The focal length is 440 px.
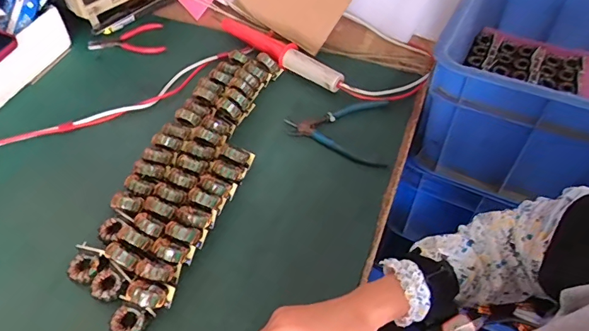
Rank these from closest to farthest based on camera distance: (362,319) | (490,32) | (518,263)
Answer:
(362,319)
(518,263)
(490,32)

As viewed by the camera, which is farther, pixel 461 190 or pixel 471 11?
pixel 471 11

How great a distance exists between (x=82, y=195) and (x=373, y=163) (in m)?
0.361

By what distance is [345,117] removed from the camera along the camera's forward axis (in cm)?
62.8

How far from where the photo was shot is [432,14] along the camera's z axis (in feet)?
3.052

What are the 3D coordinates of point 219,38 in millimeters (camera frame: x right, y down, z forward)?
(-128, -220, 756)

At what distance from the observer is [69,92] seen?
65.6 centimetres

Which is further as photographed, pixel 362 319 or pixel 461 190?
pixel 461 190

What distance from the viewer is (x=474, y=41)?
0.835 metres

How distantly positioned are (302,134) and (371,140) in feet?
0.314

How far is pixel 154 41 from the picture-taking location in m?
0.762

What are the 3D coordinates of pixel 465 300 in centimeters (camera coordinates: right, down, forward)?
(16.4, 12.9, 42.0)

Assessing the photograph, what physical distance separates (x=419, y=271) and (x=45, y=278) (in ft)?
1.230

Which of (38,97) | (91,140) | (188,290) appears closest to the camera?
(188,290)

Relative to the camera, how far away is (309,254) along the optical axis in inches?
19.36

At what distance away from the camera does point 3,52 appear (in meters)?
0.610

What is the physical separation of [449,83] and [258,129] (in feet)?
0.840

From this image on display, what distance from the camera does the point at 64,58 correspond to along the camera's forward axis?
0.697 meters

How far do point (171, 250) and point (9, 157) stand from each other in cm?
26.3

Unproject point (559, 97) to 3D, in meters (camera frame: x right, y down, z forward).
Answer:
(0.286, -0.073, 0.474)

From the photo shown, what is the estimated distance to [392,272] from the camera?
16.12 inches

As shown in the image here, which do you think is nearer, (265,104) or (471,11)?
(265,104)

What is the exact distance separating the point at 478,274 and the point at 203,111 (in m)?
0.390
